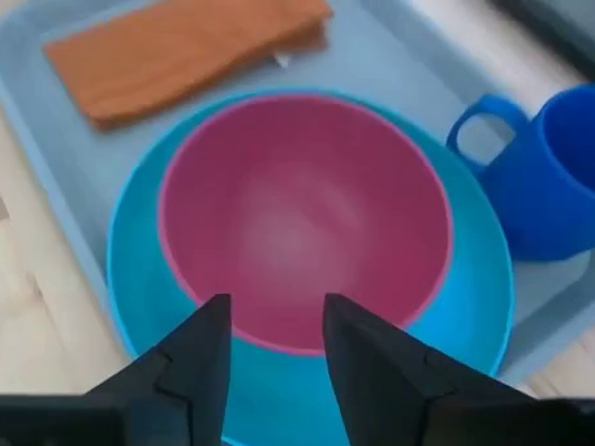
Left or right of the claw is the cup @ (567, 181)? Aligning the TCP with the cup @ (567, 181) requires a shift to the right.
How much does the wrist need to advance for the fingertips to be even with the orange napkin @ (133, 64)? The axial distance from the jaws to the orange napkin @ (133, 64) is 11.6 inches.
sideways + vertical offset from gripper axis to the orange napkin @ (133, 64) The gripper is lined up with the orange napkin @ (133, 64) once it moves 3.9 inches to the left and 2.6 inches up.
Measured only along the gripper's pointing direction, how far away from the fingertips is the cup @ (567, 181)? Counting only the direction the gripper points, the cup @ (567, 181) is ahead of the jaw tips by 5.1 inches.
